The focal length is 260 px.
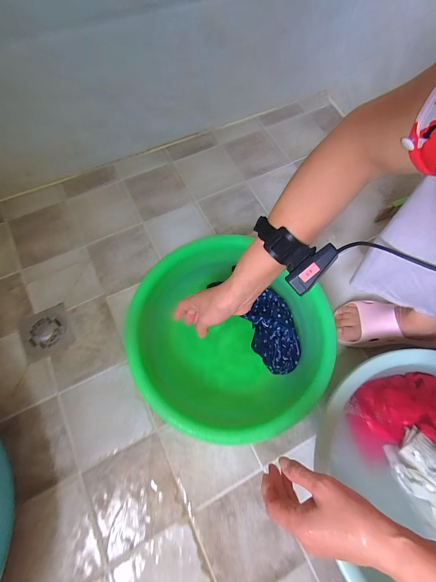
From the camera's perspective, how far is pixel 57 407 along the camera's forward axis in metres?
0.515

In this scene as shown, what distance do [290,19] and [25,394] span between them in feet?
3.358

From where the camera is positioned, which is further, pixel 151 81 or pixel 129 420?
pixel 151 81

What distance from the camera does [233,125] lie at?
2.558 ft

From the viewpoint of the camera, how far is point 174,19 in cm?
51.0

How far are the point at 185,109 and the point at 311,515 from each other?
2.877ft

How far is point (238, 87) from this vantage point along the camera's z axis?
2.498 ft

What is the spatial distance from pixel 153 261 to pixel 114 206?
178 mm

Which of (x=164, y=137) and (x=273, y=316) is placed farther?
(x=164, y=137)

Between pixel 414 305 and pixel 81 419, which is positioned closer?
pixel 414 305

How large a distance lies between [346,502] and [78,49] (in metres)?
0.804

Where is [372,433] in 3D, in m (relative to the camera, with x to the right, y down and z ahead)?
(0.283, 0.260, 0.482)

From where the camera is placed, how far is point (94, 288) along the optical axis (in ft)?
1.994

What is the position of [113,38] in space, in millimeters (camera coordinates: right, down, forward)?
(-200, -483, 503)

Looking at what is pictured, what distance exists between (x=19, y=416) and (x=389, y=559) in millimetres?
599

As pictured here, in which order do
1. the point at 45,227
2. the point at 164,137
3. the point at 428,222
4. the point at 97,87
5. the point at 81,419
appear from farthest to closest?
1. the point at 164,137
2. the point at 45,227
3. the point at 97,87
4. the point at 81,419
5. the point at 428,222

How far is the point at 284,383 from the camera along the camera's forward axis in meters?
0.506

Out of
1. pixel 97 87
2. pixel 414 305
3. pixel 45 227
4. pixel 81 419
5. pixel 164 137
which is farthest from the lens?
pixel 164 137

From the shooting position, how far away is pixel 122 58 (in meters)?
0.543

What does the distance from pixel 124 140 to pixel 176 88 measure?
186 millimetres

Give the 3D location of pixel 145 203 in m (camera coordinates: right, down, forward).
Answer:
(-0.188, -0.226, 0.682)

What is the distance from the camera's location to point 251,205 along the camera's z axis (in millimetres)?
695

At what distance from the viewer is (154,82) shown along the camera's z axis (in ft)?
2.030
